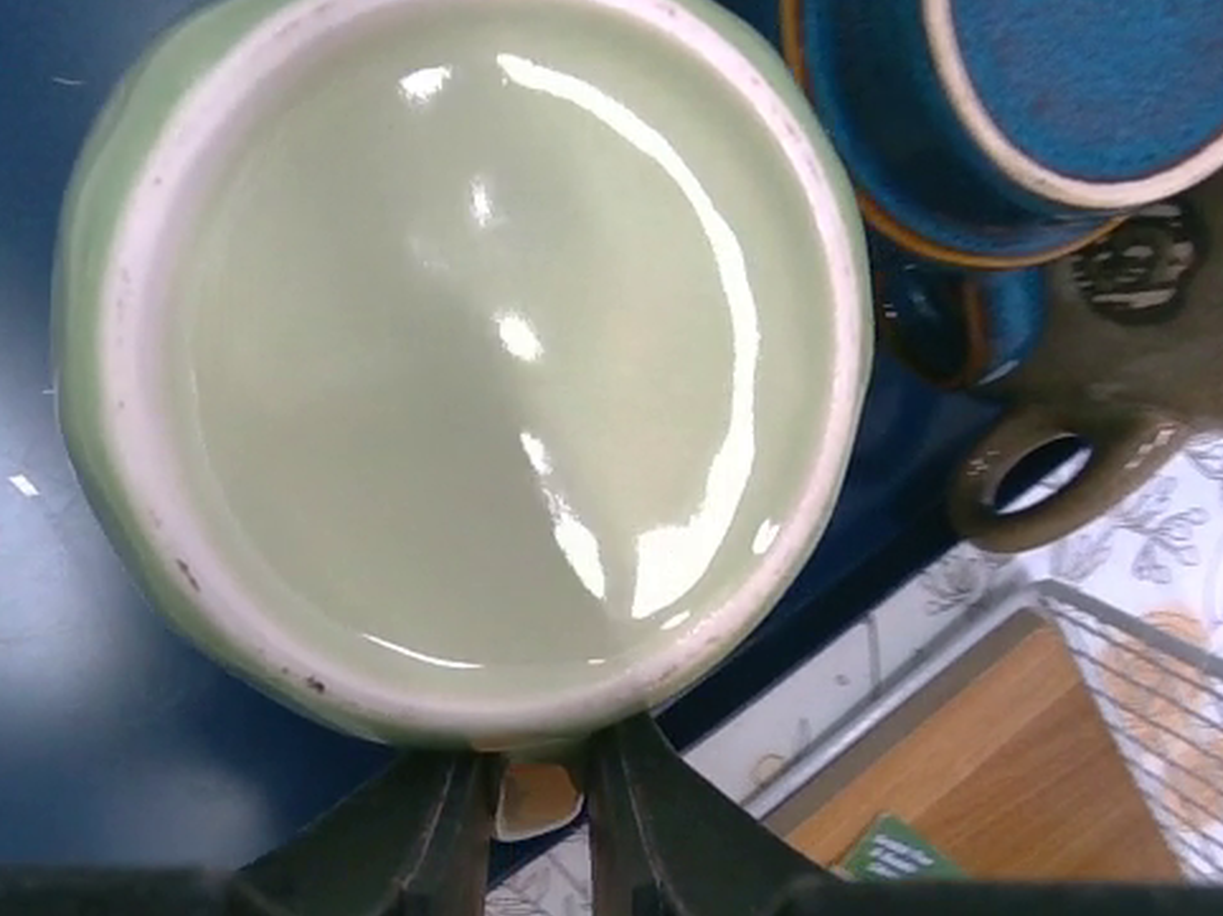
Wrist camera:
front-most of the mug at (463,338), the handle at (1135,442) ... mug
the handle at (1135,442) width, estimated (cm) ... 3.3
